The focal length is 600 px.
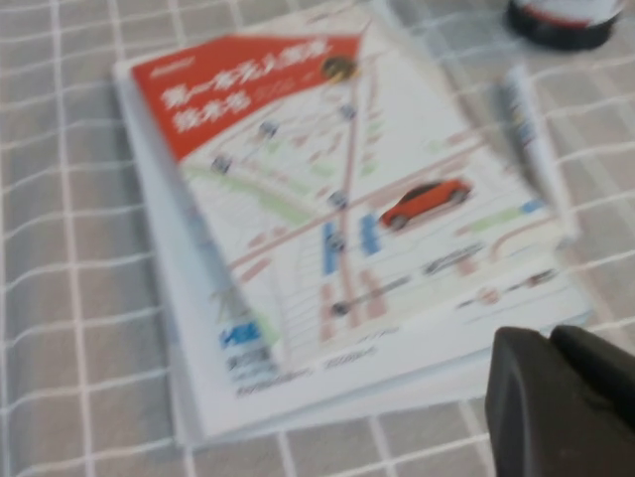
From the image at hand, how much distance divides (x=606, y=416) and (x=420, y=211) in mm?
263

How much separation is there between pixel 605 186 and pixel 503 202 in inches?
3.53

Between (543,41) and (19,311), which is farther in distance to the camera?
(543,41)

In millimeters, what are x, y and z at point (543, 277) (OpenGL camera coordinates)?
(123, -16, -320)

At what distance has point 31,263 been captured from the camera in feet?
1.174

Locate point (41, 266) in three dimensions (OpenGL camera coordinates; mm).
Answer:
(-158, -12, -355)

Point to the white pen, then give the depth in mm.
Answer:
(531, 130), 397 mm

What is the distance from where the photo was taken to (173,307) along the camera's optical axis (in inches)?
12.91

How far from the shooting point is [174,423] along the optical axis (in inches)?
12.24

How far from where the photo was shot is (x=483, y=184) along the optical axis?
34.1 centimetres

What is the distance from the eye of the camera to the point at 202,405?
299 millimetres

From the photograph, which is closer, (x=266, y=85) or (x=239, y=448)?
(x=239, y=448)

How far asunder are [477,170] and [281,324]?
0.477 ft

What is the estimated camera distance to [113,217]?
1.242 feet

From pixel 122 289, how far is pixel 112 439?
0.282 feet

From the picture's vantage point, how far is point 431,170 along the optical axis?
1.143ft

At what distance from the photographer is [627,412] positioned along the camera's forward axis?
7.7cm

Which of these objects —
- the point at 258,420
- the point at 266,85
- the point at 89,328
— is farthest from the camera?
the point at 266,85
